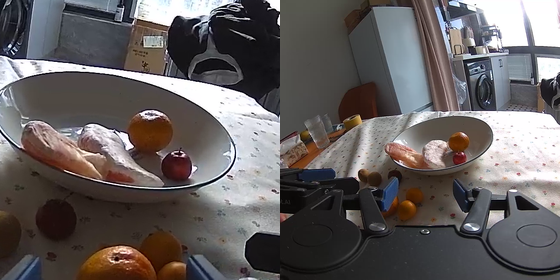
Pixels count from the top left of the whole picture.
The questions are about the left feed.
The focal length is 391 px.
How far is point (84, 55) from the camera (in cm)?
282.9
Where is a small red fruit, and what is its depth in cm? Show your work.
Position in the image: (177, 164)
Opposite edges: (161, 171), (191, 161)
Size in pixels = sqrt((191 - 161)**2 + (171 - 161)**2) = 32 px
True size ~ 2.6 cm
Distance = focal length * true size / size in pixels = 391 * 2.6 / 32 = 31.8 cm
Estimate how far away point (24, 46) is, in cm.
214.5
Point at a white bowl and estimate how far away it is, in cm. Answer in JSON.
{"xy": [173, 98], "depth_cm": 40.0}
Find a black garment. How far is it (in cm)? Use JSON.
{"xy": [230, 43], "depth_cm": 118.9}
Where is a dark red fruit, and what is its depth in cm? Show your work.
Position in the image: (56, 219)
Opposite edges: (43, 204), (70, 236)
Size in pixels = sqrt((70 - 43)**2 + (236 - 204)**2) = 42 px
True size ~ 2.7 cm
Distance = focal length * true size / size in pixels = 391 * 2.7 / 42 = 25.1 cm
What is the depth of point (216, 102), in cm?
51.9
